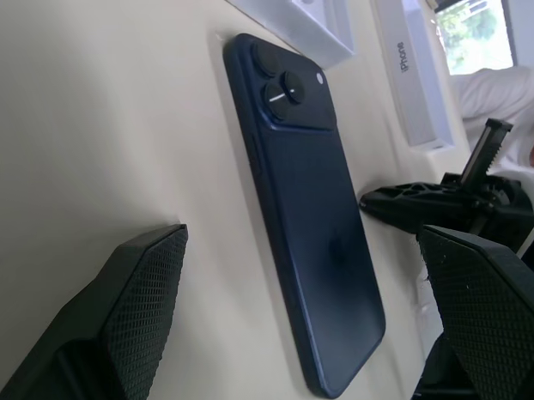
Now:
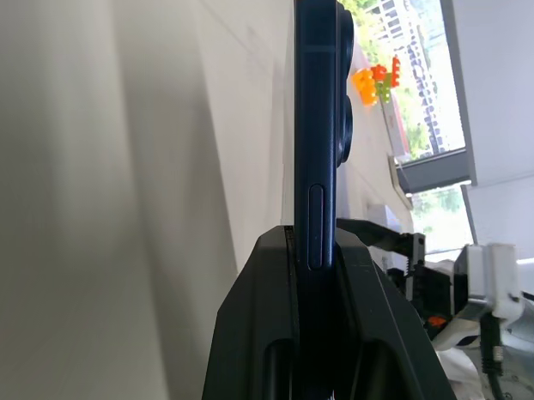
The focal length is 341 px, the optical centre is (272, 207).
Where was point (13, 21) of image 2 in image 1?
out of view
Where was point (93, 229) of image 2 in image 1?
out of view
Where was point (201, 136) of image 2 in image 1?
out of view
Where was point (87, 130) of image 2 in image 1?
out of view
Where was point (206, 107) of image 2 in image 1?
out of view
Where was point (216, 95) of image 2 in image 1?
out of view
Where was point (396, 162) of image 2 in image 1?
out of view
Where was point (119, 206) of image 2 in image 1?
out of view
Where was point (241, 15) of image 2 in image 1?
out of view
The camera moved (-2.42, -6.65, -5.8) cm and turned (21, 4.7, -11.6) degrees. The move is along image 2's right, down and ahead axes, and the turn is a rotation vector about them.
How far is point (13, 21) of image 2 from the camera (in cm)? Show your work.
Same point in image 1: out of view, so can't triangulate
Depth by eye ≈ 9.9 cm
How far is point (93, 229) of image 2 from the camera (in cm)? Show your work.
Same point in image 1: out of view, so can't triangulate
Depth by eye ≈ 10.7 cm
